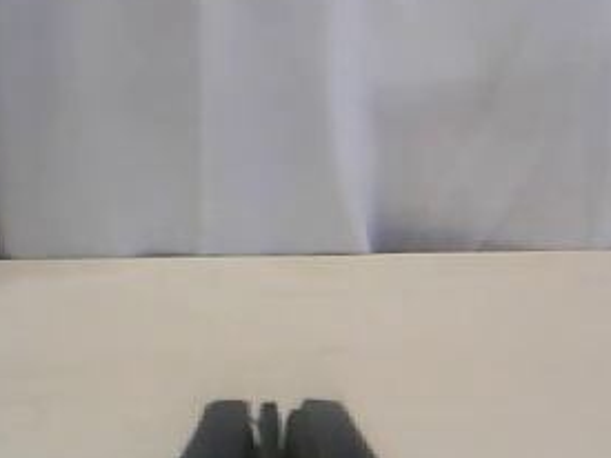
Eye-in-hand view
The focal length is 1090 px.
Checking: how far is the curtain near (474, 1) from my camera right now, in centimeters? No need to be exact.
Looks like 65cm.
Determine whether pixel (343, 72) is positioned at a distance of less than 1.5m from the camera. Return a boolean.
True
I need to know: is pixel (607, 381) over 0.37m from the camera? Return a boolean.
True
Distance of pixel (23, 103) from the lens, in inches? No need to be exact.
27in, roughly.
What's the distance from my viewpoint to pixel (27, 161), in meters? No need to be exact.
0.69m from the camera.
